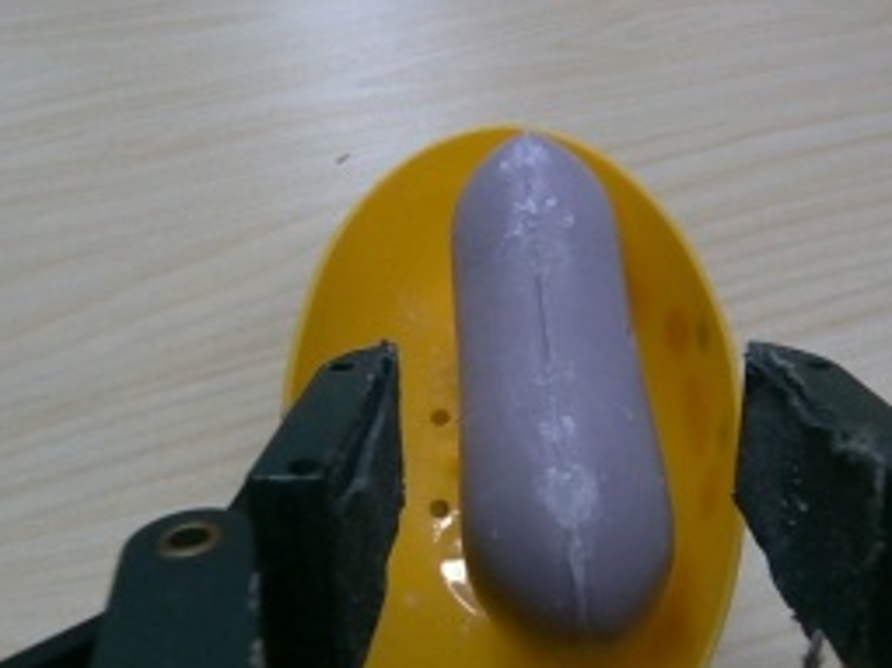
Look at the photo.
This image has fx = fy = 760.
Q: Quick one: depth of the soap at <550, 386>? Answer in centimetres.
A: 11.9 centimetres
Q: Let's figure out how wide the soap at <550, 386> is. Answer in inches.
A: 1.2 inches
